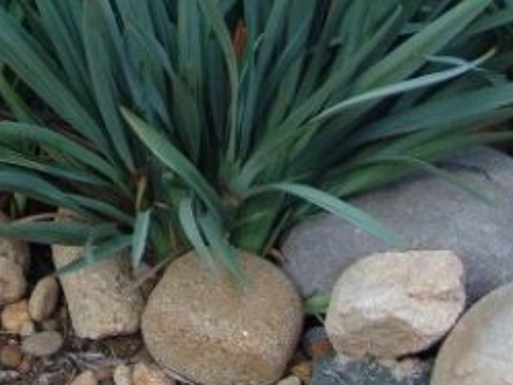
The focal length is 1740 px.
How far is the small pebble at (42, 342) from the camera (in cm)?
260.5
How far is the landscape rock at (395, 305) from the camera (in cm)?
232.2
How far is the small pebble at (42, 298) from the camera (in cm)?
266.6
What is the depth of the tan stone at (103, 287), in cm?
258.0
